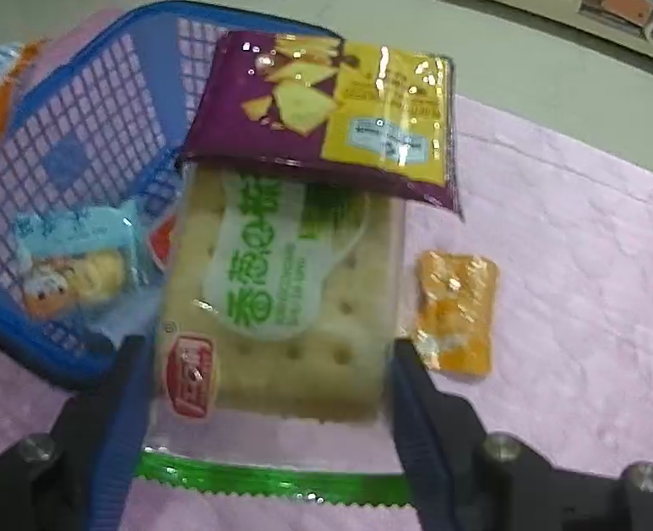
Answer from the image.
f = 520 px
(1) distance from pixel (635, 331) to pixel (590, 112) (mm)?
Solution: 1062 millimetres.
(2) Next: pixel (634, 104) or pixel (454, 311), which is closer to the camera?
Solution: Pixel (454, 311).
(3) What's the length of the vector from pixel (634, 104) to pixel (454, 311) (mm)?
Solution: 1272 millimetres.
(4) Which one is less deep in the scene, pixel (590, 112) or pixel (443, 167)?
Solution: Pixel (443, 167).
